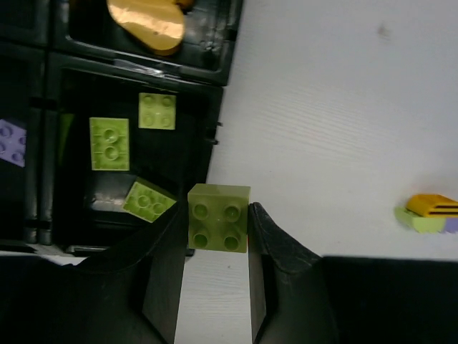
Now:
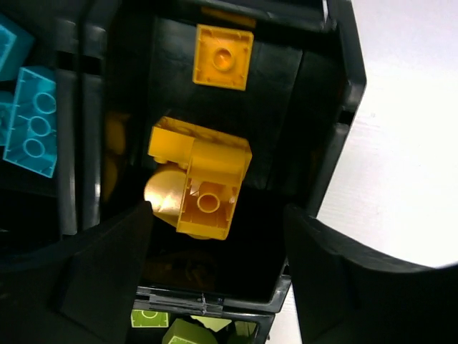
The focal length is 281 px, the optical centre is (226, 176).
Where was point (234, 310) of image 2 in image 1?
[188, 79]
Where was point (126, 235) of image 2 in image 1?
on the gripper
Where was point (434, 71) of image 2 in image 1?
out of view
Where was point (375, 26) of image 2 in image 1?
out of view
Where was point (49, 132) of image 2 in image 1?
out of view
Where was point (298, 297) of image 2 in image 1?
on the gripper
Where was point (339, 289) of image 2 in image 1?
on the gripper
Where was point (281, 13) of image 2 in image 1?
out of view
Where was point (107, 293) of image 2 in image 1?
on the gripper
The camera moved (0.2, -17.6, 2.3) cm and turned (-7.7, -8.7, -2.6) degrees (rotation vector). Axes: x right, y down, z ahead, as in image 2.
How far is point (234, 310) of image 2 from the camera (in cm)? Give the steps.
Same point in image 1: (188, 79)
Lens distortion: small
With the camera's turn undone = (188, 79) rotated by (7.7, 8.7, 2.6) degrees = (236, 35)
Parallax in y = 35 - 310 = -275 px
Pixels from centre = 35 - 176 = -141 px
Depth = (focal length * move down - pixels from centre * move ahead) / parallax = (281 * (-17.6) - (-141) * 2.3) / (-275) = (-4945.6 - (-324.3)) / (-275) = -4621.3 / (-275) = 16.8 cm
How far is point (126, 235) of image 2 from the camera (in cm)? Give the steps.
Same point in image 1: it moves with the camera, so can't triangulate
Depth by eye ~ 11.1 cm
